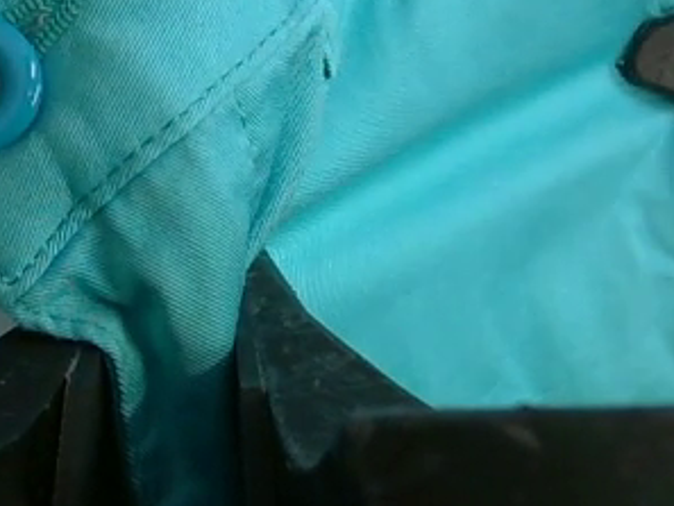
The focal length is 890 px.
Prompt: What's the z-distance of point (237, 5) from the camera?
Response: In camera coordinates, point (237, 5) has a depth of 10.4 cm.

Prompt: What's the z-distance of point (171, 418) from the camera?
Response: In camera coordinates, point (171, 418) has a depth of 10.2 cm.

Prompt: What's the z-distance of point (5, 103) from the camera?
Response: In camera coordinates, point (5, 103) has a depth of 8.6 cm.

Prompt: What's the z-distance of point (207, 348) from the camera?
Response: In camera coordinates, point (207, 348) has a depth of 10.0 cm.

